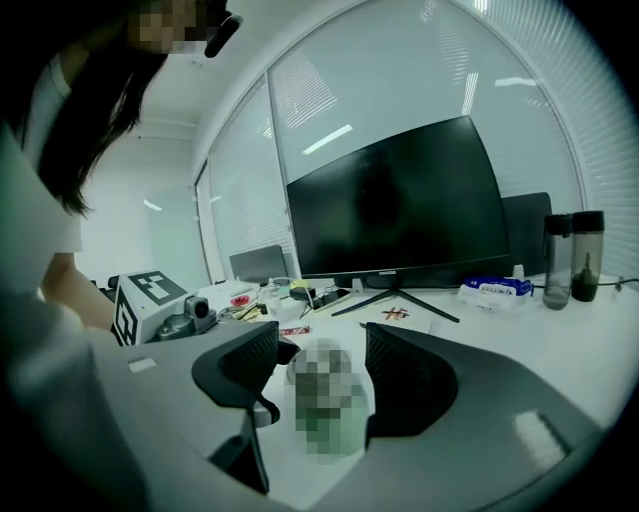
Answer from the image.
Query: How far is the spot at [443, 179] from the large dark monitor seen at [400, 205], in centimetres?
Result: about 12.0 cm
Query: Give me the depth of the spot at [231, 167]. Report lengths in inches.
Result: about 43.0 in
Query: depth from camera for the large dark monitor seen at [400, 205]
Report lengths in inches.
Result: about 13.2 in
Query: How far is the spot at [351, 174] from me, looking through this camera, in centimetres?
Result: about 39.1 cm
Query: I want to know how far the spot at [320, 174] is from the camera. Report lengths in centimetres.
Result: about 44.6 cm
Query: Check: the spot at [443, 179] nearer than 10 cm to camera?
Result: no
